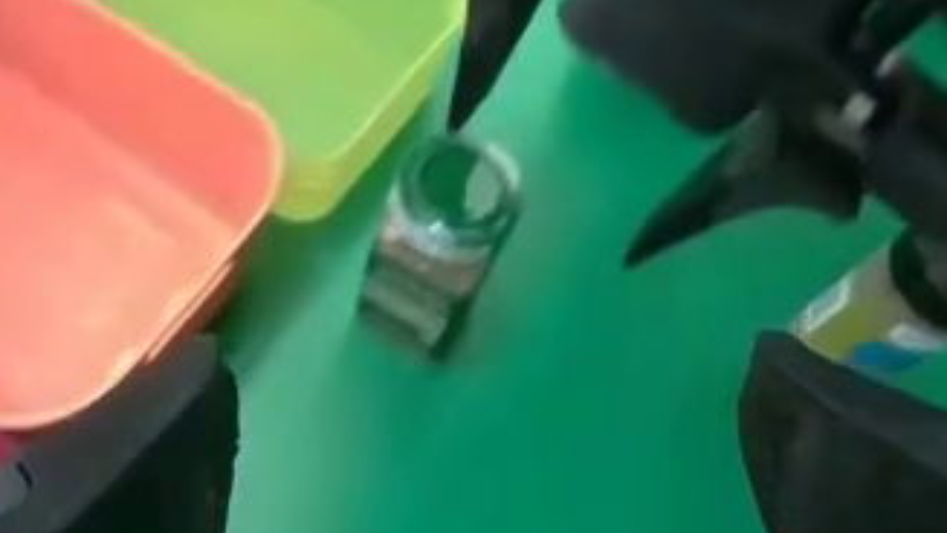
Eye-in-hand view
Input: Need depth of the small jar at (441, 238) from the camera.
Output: Somewhere near 321 millimeters.
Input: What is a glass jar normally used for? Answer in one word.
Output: Storage
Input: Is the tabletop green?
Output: Yes, the tabletop is green.
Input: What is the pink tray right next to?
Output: The pink tray is right next to a yellow-green tray.
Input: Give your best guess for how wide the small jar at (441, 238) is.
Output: I'd put it at 42 millimeters.
